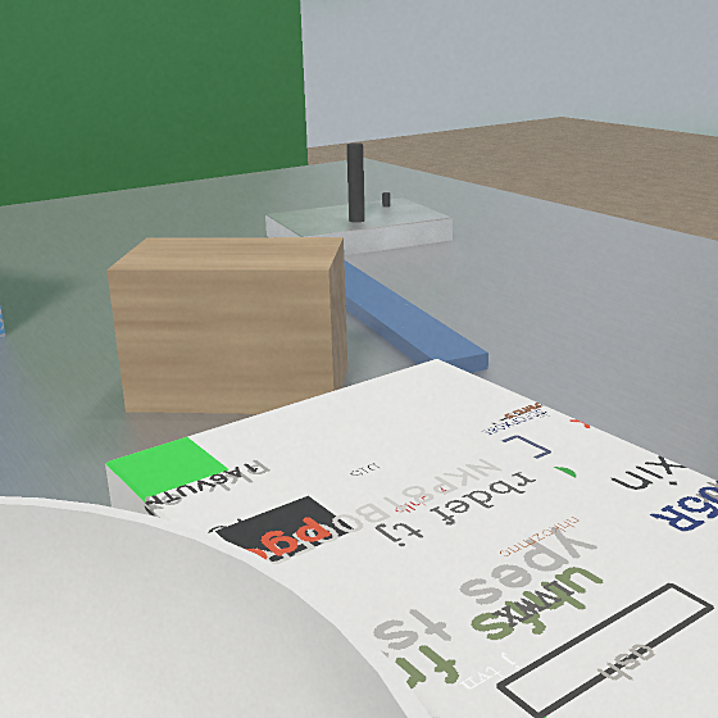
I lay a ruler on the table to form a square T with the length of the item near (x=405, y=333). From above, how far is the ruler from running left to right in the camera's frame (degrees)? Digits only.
22
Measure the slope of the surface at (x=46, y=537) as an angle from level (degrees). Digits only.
86
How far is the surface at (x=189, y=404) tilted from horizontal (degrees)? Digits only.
90
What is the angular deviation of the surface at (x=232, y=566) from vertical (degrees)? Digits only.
3
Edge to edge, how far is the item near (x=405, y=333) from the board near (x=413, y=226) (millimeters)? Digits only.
22
